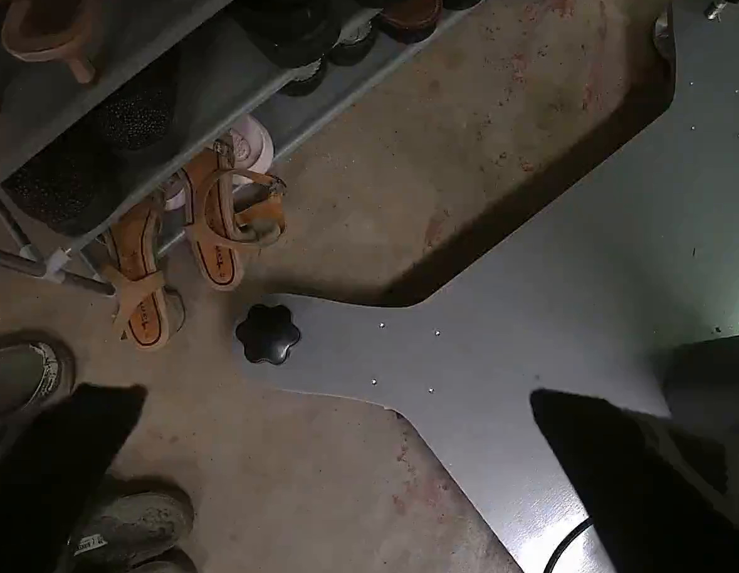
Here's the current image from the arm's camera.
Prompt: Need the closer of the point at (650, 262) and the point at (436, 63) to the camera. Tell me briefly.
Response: Going with the point at (650, 262).

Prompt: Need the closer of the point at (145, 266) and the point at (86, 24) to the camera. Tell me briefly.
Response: Going with the point at (86, 24).

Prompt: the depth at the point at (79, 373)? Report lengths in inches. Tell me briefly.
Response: Estimated at 28.1 inches.

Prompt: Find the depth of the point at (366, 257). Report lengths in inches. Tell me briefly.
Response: Roughly 28.8 inches from the viewpoint.

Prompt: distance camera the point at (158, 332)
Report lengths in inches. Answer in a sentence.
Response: The camera is 26.9 inches from the point at (158, 332).

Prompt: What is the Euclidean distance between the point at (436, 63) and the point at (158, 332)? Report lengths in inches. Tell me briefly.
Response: About 19.0 inches, straight-line.

